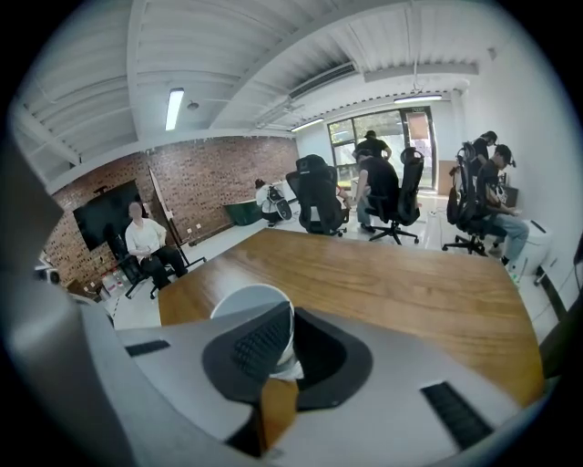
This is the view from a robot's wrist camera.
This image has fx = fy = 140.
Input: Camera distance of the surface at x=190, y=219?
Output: It's about 2.91 m away.
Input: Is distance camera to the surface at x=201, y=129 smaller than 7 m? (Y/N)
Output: Y.
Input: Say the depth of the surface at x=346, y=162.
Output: Its depth is about 4.56 m.
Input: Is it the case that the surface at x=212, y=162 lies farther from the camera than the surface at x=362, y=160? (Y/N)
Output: Y.
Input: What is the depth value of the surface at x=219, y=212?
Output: Depth: 3.43 m.
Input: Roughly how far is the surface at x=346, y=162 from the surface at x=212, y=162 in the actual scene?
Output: Straight line: 4.42 m.
